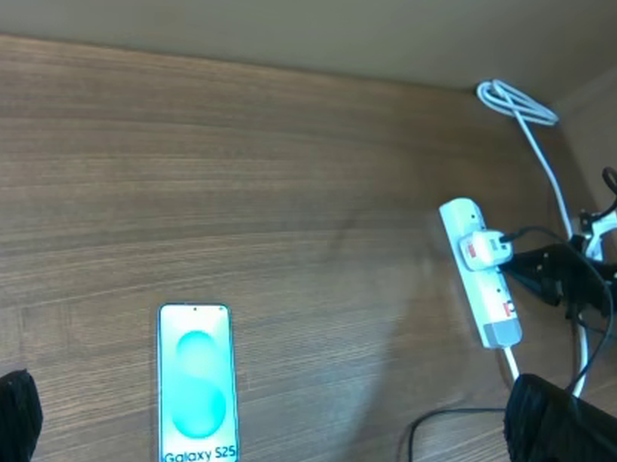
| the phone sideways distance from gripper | 2.8 inches left. |
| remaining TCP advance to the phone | 9.1 inches. |
